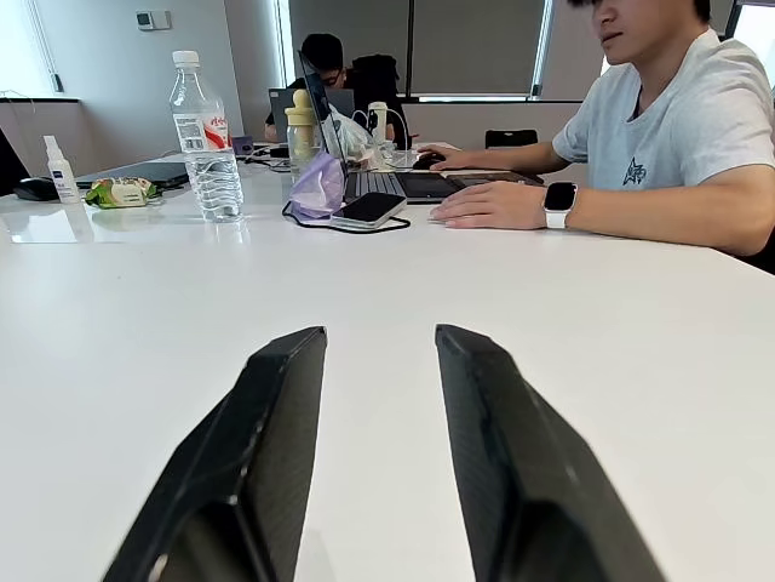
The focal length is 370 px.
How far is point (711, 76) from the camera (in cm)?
54.7
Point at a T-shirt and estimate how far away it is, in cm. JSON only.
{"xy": [706, 127], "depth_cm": 52.5}
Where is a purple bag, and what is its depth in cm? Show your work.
Position in the image: (319, 190)
Edges: (294, 185), (343, 185)
Size in the image = 343 - 294 = 49 px
Actual size ≈ 7.5 cm
Depth = focal length · actual size / size in the image = 370 · 7.5 / 49 = 56.6 cm
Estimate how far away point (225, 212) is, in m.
0.553
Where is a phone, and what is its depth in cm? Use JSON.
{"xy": [369, 211], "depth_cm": 58.3}
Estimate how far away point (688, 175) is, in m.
0.545
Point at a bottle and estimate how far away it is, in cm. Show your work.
Position in the image: (195, 103)
Edges: (179, 142), (226, 130)
Size in the image = √((226 - 179)² + (142 - 130)²) = 49 px
Actual size ≈ 6.5 cm
Depth = focal length · actual size / size in the image = 370 · 6.5 / 49 = 49.1 cm
